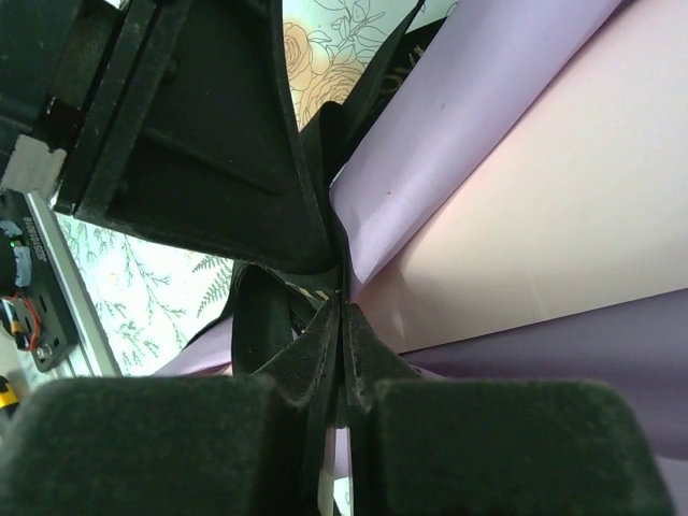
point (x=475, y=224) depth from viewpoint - 4.5 in
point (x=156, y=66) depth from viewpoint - 3.2 in
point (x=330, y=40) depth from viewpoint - 7.4 in
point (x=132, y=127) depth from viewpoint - 3.3 in
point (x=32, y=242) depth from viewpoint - 14.1 in
